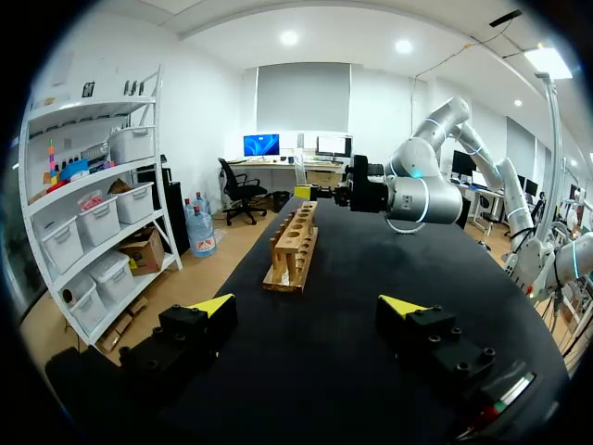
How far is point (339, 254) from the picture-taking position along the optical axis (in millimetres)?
428

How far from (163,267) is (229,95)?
261.4cm

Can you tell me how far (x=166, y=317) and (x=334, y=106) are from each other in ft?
10.039

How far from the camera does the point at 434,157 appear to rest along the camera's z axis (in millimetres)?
384

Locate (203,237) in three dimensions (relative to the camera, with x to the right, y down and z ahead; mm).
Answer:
(-947, 103, 1633)

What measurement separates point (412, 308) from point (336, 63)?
129.03 inches

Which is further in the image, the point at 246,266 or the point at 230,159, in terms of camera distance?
the point at 230,159

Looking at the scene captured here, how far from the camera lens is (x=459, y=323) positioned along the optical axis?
21.4 cm

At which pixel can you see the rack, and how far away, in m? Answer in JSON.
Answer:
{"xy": [293, 246], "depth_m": 0.285}

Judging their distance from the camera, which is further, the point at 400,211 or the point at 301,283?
the point at 400,211

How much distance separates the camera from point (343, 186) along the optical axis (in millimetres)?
386

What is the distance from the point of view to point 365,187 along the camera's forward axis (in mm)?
365

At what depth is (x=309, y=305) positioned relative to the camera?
283mm

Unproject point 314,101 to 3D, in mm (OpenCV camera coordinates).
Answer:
(133, -1873, 2494)

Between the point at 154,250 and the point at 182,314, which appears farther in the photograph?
the point at 154,250

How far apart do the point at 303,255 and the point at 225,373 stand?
0.272m

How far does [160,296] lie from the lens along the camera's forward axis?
44.34 inches

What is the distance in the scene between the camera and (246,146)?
9.410ft
